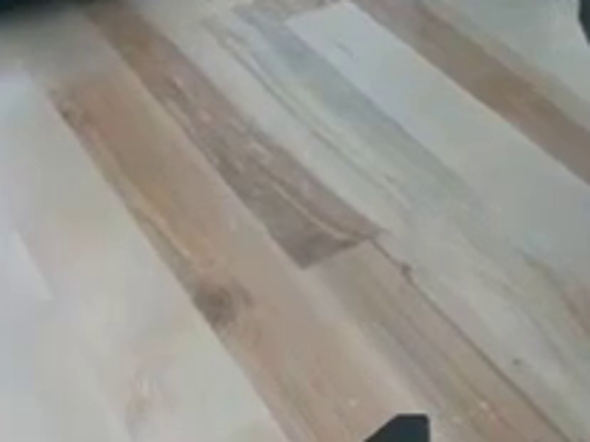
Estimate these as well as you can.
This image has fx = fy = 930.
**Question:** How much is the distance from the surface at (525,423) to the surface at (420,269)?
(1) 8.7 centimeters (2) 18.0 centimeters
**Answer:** (1)

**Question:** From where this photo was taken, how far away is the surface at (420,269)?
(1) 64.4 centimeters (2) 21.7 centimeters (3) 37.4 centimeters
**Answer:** (3)

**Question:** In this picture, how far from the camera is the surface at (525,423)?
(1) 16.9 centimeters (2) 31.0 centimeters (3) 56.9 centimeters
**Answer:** (2)

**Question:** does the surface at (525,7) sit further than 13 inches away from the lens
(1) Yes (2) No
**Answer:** (1)

